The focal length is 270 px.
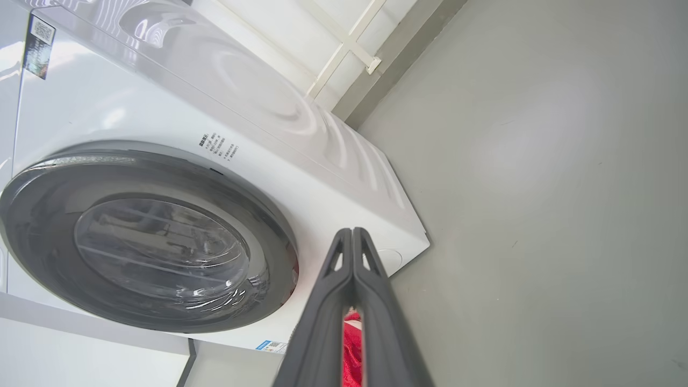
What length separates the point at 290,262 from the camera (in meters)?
0.516

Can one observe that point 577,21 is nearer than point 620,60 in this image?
No

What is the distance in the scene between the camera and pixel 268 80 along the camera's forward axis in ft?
2.071

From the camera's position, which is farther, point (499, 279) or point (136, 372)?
point (136, 372)

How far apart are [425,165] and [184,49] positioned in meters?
0.625

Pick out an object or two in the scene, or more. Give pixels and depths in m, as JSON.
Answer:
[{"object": "door", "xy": [151, 242], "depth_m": 0.528}]

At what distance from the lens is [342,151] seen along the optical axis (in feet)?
2.080

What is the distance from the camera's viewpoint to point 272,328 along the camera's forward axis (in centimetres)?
73.4

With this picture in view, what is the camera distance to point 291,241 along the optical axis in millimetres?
485

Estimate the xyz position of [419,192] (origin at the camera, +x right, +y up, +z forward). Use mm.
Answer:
(213, 61, 741)

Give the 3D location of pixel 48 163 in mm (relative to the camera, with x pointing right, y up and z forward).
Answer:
(-380, 66, 323)

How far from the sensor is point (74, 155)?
32.9 centimetres

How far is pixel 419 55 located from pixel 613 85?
79.7 cm

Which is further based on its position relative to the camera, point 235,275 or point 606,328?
point 235,275

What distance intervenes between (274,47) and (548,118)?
1.120 m

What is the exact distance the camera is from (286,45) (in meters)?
1.180

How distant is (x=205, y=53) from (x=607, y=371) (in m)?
0.786

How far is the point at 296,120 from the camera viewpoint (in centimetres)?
56.6
